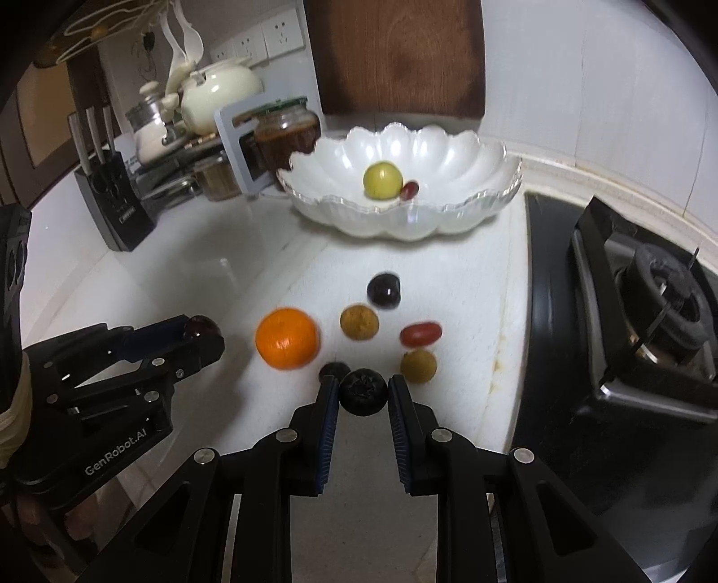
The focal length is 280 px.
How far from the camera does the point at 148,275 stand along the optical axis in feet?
1.084

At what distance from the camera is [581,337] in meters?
0.168

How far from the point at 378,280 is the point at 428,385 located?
88mm

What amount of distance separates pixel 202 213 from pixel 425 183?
39.6cm

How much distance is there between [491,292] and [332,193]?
0.791ft

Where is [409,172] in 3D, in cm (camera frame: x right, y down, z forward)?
(6.9, -20.1, 37.2)

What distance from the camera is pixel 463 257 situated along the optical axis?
250 mm

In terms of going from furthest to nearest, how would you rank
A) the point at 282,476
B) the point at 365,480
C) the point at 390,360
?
1. the point at 390,360
2. the point at 365,480
3. the point at 282,476

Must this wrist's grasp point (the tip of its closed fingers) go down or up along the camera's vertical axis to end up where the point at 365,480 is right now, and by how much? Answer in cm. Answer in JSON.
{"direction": "down", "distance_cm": 6.4}

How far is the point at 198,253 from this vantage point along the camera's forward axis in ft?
1.098

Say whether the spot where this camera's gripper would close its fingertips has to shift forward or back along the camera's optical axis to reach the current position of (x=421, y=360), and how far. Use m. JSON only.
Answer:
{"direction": "forward", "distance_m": 0.038}

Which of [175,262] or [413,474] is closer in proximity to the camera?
[413,474]

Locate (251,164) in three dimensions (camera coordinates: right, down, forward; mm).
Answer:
(-178, -230, 375)

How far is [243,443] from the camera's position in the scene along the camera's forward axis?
16.2 cm

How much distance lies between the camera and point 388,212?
0.668 feet

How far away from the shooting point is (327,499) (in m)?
0.134

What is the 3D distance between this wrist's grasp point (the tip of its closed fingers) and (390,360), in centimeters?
6.4

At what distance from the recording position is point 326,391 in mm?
108

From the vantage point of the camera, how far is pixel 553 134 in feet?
0.910

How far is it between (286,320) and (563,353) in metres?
0.202

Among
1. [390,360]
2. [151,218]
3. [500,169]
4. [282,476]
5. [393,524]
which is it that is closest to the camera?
[282,476]

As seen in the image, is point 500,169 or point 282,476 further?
point 500,169

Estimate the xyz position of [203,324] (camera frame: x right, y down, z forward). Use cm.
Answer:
(-9.8, 1.0, 15.0)

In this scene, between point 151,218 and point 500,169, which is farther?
point 151,218

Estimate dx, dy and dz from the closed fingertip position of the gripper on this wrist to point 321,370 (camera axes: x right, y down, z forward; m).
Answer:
(-0.029, 0.005, 0.053)

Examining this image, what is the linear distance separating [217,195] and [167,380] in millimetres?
451

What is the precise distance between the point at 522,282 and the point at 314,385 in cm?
19.6
